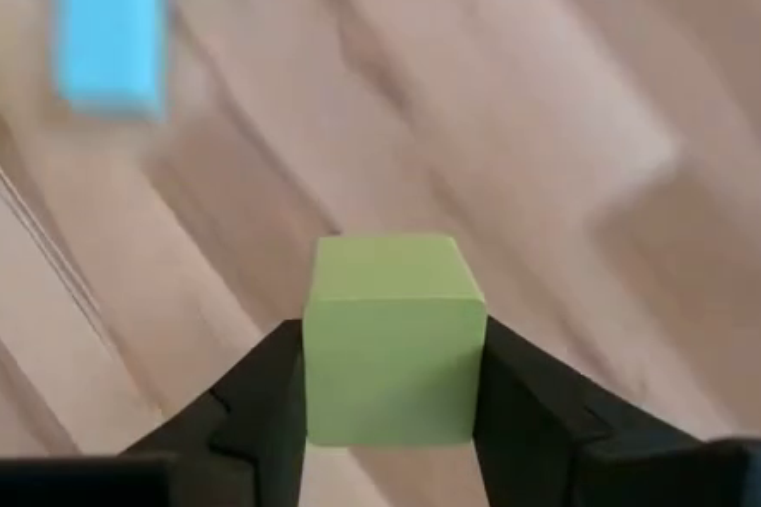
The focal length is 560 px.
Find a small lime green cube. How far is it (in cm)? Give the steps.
Position in the image: (392, 339)
Edges: (303, 340), (483, 340)
Span in pixels = 483 − 303 = 180 px
Physical span ≈ 2.9 cm
Depth = focal length × physical span / span in pixels = 560 × 2.9 / 180 = 9.0 cm
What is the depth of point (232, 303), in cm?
18.6
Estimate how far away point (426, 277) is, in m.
0.10
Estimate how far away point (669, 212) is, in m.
0.15
